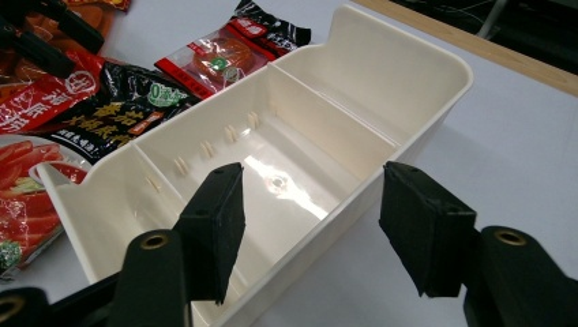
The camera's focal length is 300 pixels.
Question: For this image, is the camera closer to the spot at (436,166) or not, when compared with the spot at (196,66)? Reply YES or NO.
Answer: YES.

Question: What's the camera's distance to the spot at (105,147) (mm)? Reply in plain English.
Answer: It's 235 mm away.

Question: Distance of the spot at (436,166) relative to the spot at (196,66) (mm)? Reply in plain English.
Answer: 254 mm

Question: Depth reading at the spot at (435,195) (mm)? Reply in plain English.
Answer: Approximately 75 mm.

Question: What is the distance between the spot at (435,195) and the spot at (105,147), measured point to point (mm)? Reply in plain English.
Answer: My estimate is 244 mm.

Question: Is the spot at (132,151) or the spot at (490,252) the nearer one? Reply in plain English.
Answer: It looks like the spot at (490,252) is nearer.

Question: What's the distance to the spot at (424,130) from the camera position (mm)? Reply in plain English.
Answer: The depth is 157 mm.

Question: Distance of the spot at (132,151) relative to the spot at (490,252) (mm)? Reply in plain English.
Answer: Looks like 208 mm.

